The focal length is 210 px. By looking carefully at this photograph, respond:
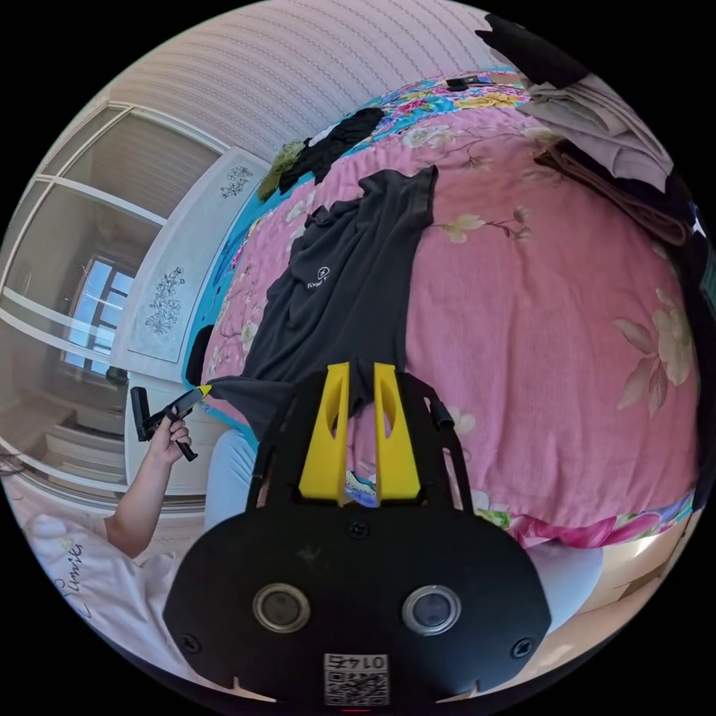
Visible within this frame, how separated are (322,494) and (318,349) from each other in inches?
9.98

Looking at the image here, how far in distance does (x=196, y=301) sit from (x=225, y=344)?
0.812m

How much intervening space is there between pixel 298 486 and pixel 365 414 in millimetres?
176

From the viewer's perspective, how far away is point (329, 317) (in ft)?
0.954

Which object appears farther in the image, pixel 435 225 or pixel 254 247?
pixel 254 247

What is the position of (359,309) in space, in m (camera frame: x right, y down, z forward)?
(0.001, -0.068, 0.250)

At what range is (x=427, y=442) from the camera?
7.3cm

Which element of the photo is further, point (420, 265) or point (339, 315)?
point (339, 315)

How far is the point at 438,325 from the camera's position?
19.8 cm

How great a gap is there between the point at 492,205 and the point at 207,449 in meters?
1.785

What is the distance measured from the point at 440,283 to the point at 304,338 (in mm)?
217

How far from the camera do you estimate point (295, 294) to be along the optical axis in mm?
359

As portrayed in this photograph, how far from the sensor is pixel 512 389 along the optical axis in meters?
0.150

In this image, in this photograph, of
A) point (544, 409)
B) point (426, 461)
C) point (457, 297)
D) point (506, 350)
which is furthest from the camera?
point (457, 297)

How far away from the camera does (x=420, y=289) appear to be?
0.724 ft

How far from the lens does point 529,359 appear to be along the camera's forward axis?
0.144m

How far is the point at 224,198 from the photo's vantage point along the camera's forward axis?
104.9 cm

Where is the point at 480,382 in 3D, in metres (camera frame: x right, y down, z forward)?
(0.108, 0.016, 0.166)

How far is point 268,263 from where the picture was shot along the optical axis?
0.522m

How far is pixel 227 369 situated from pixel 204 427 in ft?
3.460

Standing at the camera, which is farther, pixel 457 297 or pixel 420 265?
pixel 420 265

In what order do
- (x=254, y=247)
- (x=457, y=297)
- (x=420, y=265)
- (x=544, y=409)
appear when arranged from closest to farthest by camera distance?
(x=544, y=409)
(x=457, y=297)
(x=420, y=265)
(x=254, y=247)

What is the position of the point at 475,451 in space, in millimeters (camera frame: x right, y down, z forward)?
(101, 75, 156)
